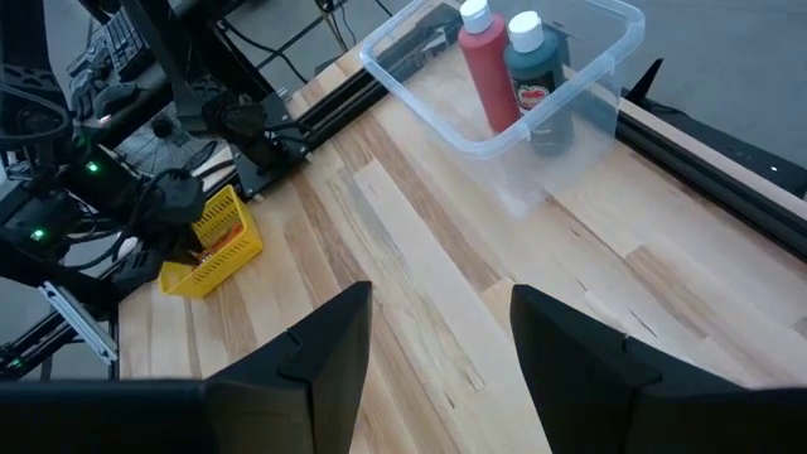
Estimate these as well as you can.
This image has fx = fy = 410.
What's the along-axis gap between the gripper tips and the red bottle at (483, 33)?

360 millimetres along the approach axis.

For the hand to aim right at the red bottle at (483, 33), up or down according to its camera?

Camera frame says up.

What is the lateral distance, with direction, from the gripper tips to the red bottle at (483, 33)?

It's 68 millimetres to the right.

